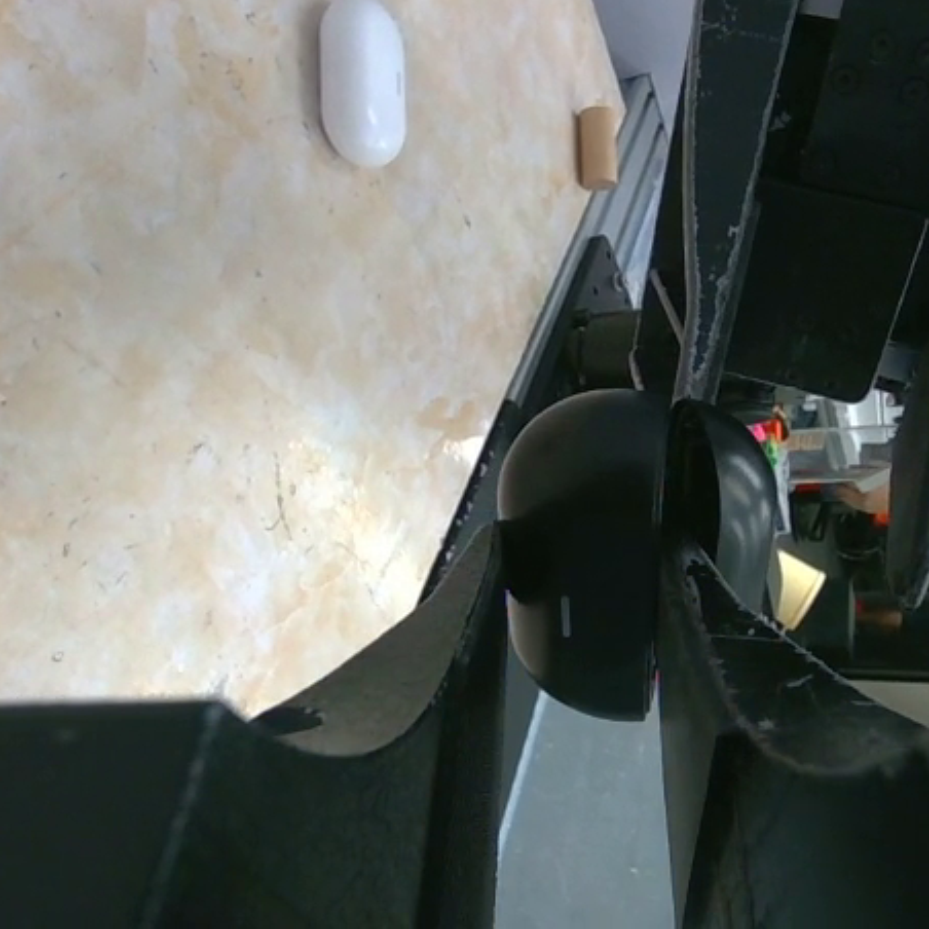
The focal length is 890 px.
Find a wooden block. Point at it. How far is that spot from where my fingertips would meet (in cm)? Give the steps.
Where the fingertips would meet: at (587, 551), depth ≈ 14.9 cm
Wooden block: at (595, 144), depth ≈ 60.2 cm
Forward = object depth - fingertip depth = 60.2 - 14.9 = 45.3 cm
Right of the fingertips ≈ 0.5 cm
Down from the fingertips ≈ -21.6 cm
Straight-line distance = sqrt(forward^2 + right^2 + down^2) = sqrt(45.3^2 + 0.5^2 + (-21.6)^2) = 50.2 cm
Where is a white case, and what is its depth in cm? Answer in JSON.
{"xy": [362, 81], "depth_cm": 34.5}
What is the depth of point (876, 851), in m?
0.05
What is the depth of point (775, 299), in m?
0.21
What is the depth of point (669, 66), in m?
0.74
